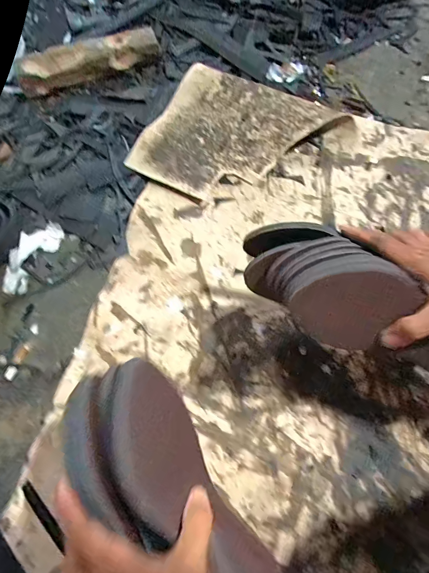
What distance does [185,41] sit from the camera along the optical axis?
0.699 m

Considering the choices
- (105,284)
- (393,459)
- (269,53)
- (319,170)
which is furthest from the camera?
(269,53)

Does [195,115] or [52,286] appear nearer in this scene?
[52,286]

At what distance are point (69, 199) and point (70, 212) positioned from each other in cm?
2.6

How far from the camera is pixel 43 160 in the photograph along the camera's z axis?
0.637 metres

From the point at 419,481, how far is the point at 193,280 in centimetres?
41.6

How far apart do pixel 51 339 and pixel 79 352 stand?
5.1cm

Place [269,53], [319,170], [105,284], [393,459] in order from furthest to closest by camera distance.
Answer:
[269,53] → [319,170] → [105,284] → [393,459]

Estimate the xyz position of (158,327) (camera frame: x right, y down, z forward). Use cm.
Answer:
(-8.6, 6.2, 53.8)

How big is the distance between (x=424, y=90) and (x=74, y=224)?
702 mm

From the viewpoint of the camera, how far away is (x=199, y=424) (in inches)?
19.47

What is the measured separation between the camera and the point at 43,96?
0.666 m

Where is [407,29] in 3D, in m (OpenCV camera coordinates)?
(0.399, -0.532, 0.727)

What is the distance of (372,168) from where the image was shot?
0.620 metres

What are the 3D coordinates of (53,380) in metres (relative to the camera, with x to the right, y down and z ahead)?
(-0.238, 0.140, 0.521)

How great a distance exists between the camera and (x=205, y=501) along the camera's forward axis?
0.998 ft

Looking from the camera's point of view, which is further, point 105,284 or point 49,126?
point 49,126

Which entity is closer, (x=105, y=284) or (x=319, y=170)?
(x=105, y=284)

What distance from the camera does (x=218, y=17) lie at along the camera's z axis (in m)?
0.717

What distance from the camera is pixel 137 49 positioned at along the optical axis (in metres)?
0.659

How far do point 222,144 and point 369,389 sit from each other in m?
0.470

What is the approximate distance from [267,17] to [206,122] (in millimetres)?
299

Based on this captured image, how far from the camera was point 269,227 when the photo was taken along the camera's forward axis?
0.422 metres
